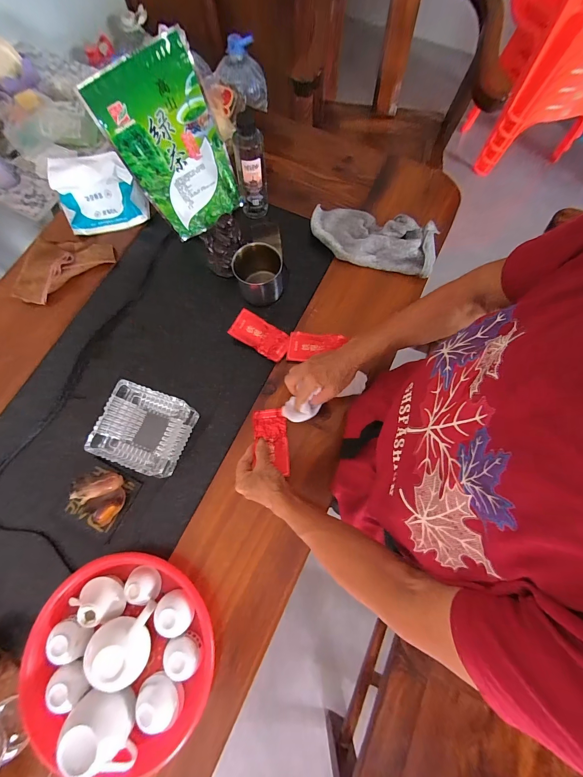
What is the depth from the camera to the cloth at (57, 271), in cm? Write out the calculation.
Opposite edges: (14, 296), (106, 242)
Real span across the line of sight: about 21.4 cm
Apparent span = sqrt((106 - 14)^2 + (296 - 242)^2) = 107 px
Focal length: about 310 px
Distance = focal length * real span / apparent span = 310 * 21.4 / 107 = 62.0 cm
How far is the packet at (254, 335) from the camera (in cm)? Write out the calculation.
Opposite edges: (234, 320), (287, 352)
Real span across the line of sight: about 11.3 cm
Apparent span = sqrt((287 - 234)^2 + (352 - 320)^2) = 62 px
Distance = focal length * real span / apparent span = 310 * 11.3 / 62 = 56.5 cm
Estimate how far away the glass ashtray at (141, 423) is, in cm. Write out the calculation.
Opposite edges: (99, 416), (183, 450)
Real span across the line of sight: about 14.9 cm
Apparent span = sqrt((183 - 99)^2 + (450 - 416)^2) = 91 px
Distance = focal length * real span / apparent span = 310 * 14.9 / 91 = 50.8 cm
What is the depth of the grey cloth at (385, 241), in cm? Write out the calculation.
Opposite edges: (310, 227), (436, 251)
Real span across the line of sight: about 25.4 cm
Apparent span = sqrt((436 - 310)^2 + (251 - 227)^2) = 128 px
Distance = focal length * real span / apparent span = 310 * 25.4 / 128 = 61.5 cm
